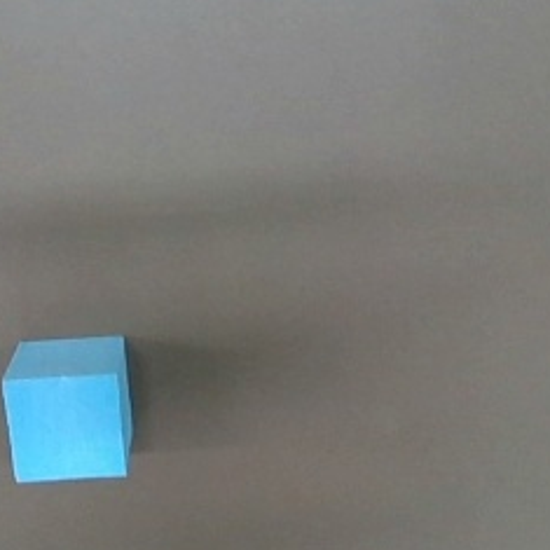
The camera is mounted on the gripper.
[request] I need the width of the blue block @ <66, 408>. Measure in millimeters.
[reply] About 67 mm, judging by the image.
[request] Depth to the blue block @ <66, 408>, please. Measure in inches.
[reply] Estimated at 18.9 in.
